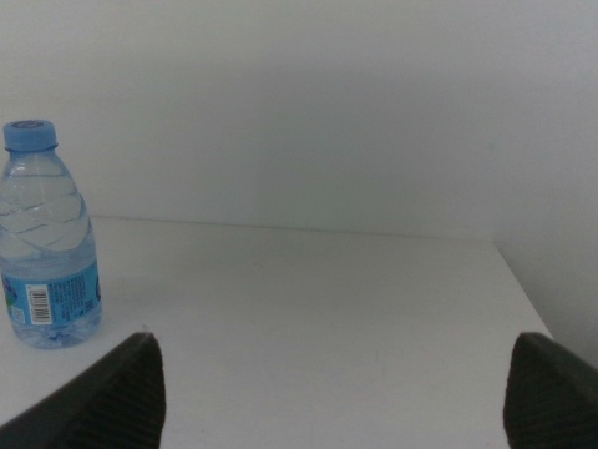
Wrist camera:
Operator: Still short of the bottle located at <41, 226> after the jaws advance 20 centimetres straight ahead?
Robot: yes
Operator: Do I correct left or right to get aligned with the bottle located at <41, 226>?
Robot: left
